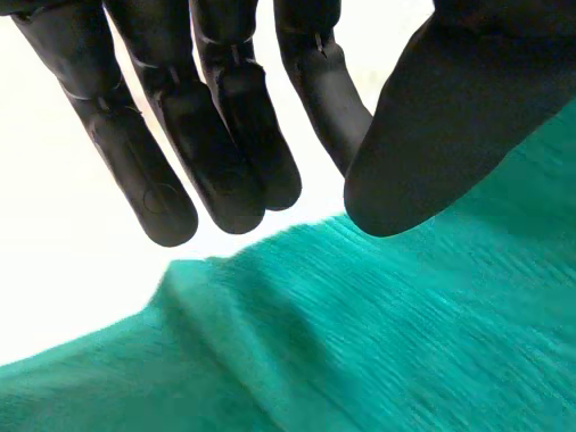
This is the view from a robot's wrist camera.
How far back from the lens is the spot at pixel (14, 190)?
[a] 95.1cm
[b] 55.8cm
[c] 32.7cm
b
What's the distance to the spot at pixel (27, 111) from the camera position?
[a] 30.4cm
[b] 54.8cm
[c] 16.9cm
b
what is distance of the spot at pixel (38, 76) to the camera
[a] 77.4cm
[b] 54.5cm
b
